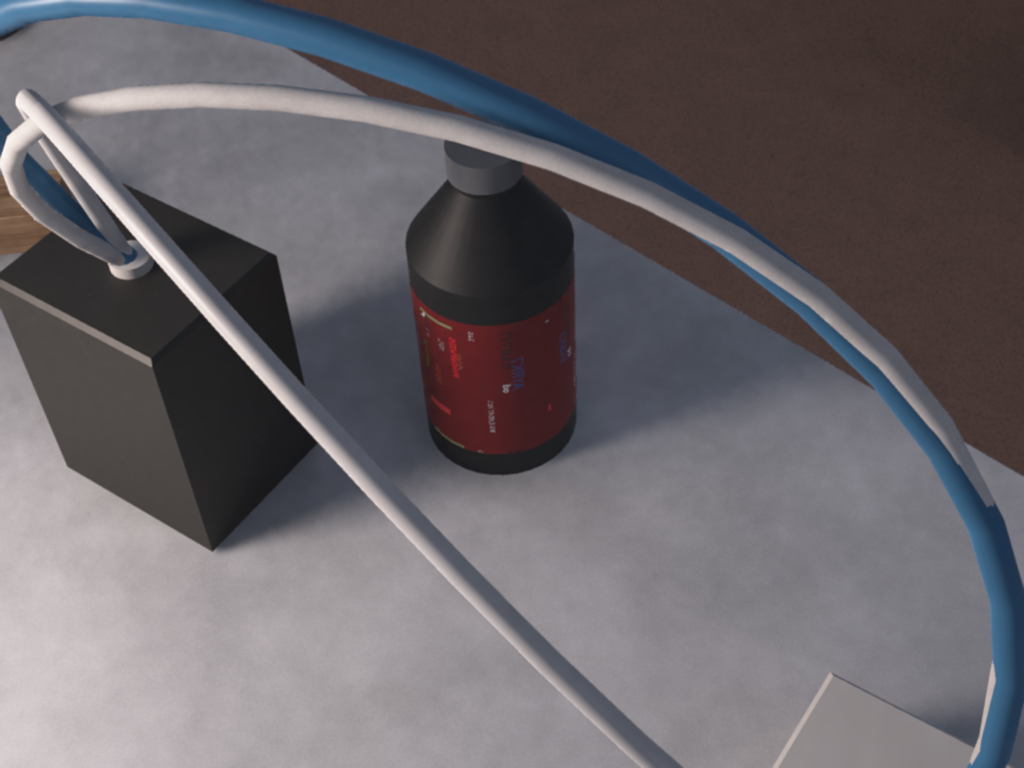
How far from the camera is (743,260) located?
0.40 m

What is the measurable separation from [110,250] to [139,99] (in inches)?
6.32

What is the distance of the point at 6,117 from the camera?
0.86 meters

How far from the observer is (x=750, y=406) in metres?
0.69

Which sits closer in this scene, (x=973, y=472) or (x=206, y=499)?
(x=973, y=472)

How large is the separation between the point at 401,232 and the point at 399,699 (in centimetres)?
27.7

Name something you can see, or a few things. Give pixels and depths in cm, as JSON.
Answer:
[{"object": "bottle", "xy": [494, 315], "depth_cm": 58.8}]

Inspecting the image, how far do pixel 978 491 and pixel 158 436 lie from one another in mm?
322

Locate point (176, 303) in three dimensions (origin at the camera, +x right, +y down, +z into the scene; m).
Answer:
(-0.130, -0.031, 0.572)

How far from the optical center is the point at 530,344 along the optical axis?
606 mm

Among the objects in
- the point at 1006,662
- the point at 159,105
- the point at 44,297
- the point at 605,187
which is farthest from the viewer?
the point at 44,297

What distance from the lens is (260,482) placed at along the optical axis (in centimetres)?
65.0

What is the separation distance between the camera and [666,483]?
0.66m

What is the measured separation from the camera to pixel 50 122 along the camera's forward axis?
42.6 cm

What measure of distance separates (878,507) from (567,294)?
16.8cm

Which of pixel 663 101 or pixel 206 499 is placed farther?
pixel 663 101

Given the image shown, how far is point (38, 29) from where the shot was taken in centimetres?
91.5

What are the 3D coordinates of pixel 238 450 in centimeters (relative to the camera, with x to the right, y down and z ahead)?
(-11.5, 2.8, 62.4)
